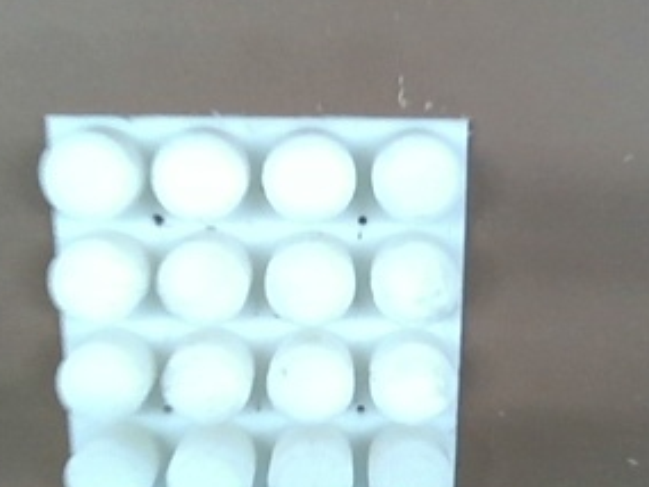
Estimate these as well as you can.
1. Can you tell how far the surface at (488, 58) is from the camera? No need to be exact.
27 cm
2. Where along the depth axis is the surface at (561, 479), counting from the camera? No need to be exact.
30 cm
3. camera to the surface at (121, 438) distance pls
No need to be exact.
29 cm
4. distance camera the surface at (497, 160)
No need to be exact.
27 cm
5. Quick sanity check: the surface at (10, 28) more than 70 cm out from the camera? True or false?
false
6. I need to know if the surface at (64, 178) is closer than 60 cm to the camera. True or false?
true
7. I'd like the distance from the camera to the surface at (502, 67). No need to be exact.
27 cm
